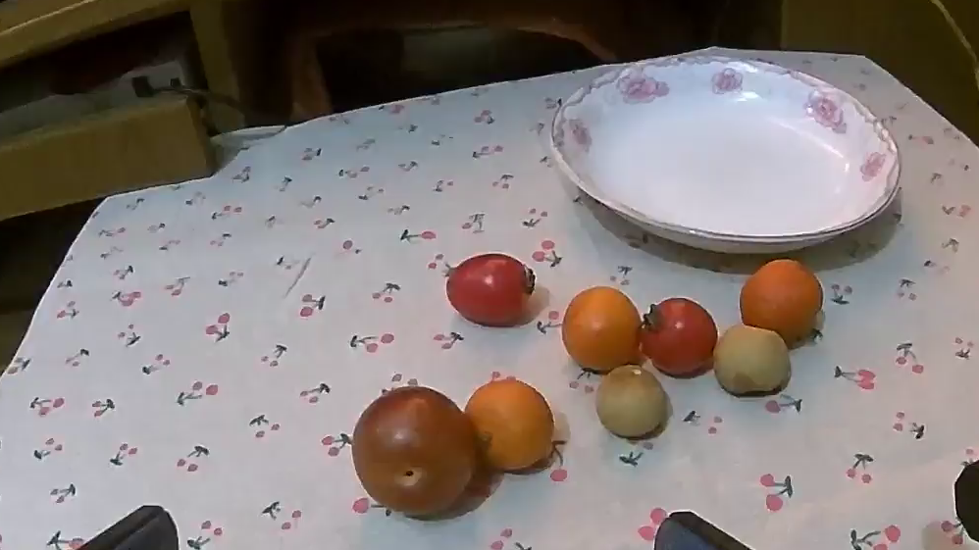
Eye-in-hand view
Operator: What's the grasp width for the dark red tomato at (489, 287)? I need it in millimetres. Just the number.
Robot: 35
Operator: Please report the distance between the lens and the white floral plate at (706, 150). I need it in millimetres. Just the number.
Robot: 362
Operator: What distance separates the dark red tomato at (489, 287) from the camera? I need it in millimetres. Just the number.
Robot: 296
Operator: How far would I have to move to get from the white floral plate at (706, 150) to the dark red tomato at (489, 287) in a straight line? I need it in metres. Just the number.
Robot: 0.165
